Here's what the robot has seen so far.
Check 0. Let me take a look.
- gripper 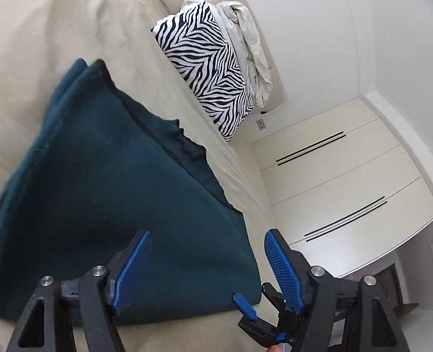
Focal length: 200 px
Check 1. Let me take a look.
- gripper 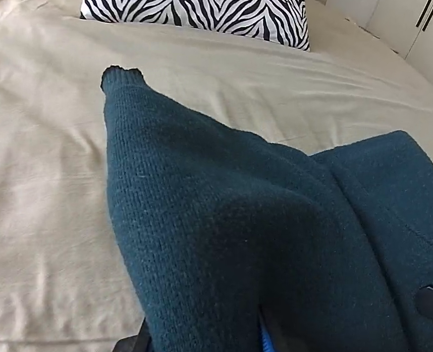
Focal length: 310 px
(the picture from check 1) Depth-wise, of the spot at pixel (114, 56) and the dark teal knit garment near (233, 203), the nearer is the dark teal knit garment near (233, 203).
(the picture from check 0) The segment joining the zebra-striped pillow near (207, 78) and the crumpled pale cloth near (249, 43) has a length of 0.34 m.
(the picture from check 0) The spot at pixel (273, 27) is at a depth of 1.36 m.
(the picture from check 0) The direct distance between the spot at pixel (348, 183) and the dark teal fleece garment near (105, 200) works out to 2.33 m.
